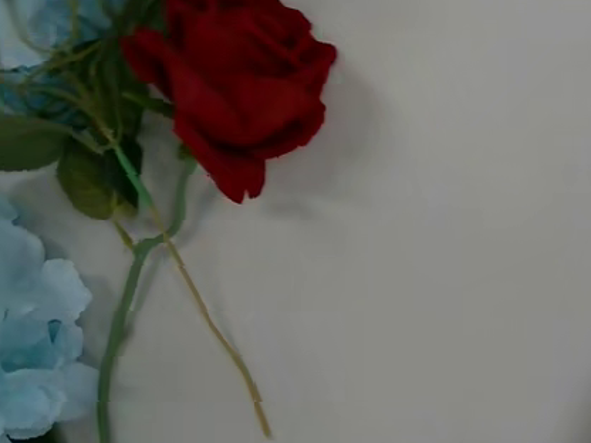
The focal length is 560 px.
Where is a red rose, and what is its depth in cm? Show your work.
Position in the image: (237, 75)
Opposite edges: (166, 7), (303, 144)
Size in the image = √((303 - 166)² + (144 - 7)²) = 194 px
Physical size ≈ 8.1 cm
Distance = focal length · physical size / size in the image = 560 · 8.1 / 194 = 23.4 cm
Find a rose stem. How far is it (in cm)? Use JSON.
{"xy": [122, 158], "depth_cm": 26.8}
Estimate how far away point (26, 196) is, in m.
0.33
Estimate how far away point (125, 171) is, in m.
0.28
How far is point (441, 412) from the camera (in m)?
0.28
